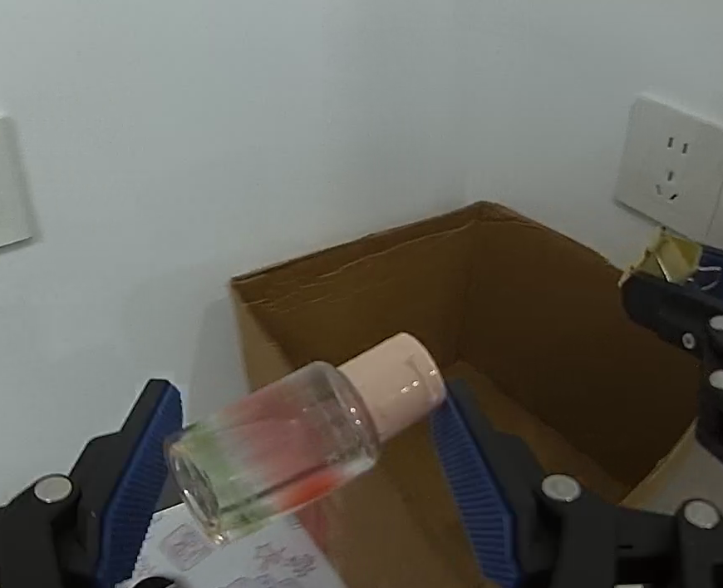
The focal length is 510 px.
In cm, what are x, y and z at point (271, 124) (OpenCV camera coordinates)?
(-6.5, -12.5, 35.8)

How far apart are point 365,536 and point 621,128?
343 mm

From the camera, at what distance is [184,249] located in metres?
0.37

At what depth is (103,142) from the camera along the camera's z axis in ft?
0.96

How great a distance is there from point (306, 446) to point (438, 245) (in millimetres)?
408

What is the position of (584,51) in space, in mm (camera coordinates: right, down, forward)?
(182, -186, 345)

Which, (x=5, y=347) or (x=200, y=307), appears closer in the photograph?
(x=5, y=347)

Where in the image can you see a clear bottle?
(279, 458)

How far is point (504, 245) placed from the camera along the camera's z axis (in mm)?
490

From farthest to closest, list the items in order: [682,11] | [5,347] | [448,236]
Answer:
1. [448,236]
2. [5,347]
3. [682,11]

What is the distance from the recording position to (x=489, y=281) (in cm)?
52.3

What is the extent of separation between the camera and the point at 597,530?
6.8cm

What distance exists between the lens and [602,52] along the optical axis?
332 mm

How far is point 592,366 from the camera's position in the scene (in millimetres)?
442

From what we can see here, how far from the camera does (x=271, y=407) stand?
0.332 ft

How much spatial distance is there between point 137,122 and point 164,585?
0.37 metres

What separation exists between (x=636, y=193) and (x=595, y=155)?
1.95 inches

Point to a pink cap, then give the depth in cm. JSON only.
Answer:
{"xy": [400, 383], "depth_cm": 10.7}

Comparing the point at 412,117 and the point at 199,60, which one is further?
the point at 412,117
